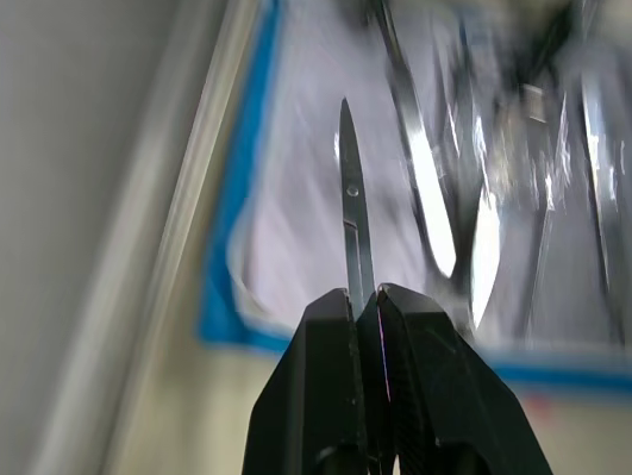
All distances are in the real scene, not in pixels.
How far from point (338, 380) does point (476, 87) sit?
0.182 m

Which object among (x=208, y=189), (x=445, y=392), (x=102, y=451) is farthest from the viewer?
(x=208, y=189)

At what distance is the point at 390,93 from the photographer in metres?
0.205

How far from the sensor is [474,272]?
0.580 ft

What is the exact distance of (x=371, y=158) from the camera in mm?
192

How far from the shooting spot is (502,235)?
18.3cm

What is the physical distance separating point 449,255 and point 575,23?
14.3cm

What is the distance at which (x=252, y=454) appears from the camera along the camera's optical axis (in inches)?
2.38

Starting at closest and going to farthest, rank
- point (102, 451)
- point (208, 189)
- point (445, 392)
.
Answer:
point (445, 392)
point (102, 451)
point (208, 189)

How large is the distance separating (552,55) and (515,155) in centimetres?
5.7

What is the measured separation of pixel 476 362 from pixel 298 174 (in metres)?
0.132

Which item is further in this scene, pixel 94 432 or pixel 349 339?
pixel 94 432

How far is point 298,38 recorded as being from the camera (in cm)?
21.4

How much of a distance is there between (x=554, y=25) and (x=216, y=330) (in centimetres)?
20.9

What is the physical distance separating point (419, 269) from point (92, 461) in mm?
131

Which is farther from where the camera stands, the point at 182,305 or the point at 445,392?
the point at 182,305

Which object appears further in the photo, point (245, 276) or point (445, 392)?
point (245, 276)

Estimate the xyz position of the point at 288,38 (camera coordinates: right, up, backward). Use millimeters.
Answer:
(-12, 90, -214)

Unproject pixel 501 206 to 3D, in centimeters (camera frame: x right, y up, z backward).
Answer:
(7.5, 1.2, -18.8)

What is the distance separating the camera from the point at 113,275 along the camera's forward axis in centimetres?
17.5

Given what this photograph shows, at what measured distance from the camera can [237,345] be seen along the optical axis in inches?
6.39

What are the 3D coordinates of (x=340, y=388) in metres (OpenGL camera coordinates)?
(0.003, -0.021, -0.064)

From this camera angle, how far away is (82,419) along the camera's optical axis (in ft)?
0.513
